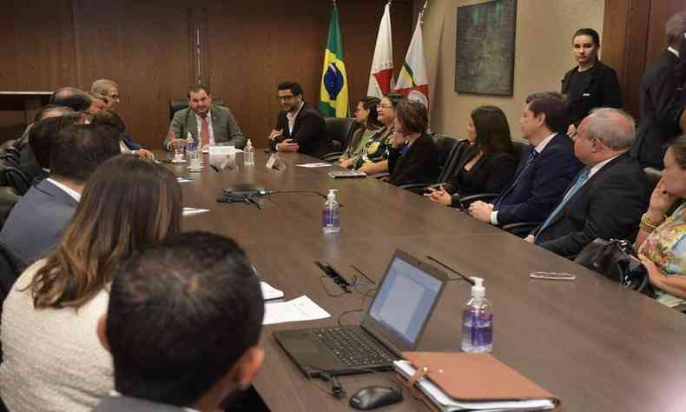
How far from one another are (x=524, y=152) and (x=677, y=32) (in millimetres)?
1038

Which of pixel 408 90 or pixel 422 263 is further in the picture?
pixel 408 90

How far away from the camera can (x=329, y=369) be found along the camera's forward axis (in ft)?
5.51

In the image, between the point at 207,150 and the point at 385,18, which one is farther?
the point at 385,18

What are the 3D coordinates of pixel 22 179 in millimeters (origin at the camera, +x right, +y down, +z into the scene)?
(-1670, -138, 3930)

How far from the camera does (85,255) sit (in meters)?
1.61

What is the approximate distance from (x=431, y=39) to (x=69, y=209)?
6.70 m

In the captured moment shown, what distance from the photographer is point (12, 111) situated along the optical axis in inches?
293

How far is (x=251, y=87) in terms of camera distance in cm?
896

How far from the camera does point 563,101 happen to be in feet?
13.3

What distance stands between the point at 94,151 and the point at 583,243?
2034mm

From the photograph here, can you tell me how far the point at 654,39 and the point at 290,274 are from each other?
11.4 feet

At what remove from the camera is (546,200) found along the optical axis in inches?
153

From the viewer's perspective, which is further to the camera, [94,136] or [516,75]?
[516,75]

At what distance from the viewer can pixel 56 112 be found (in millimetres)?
4027

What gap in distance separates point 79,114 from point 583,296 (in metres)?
2.58

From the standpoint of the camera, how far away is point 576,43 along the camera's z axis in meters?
5.13

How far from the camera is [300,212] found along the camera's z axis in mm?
3570

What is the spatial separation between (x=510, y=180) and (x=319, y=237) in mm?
1855

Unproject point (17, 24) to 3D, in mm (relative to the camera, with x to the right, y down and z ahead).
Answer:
(-3530, -1965, 8195)

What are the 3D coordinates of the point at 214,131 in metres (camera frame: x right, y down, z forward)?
(-1.13, -0.65, 6.61)

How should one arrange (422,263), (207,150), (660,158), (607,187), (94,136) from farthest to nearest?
(207,150)
(660,158)
(607,187)
(94,136)
(422,263)

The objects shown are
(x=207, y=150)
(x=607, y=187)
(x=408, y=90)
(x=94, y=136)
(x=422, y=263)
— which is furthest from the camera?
(x=408, y=90)
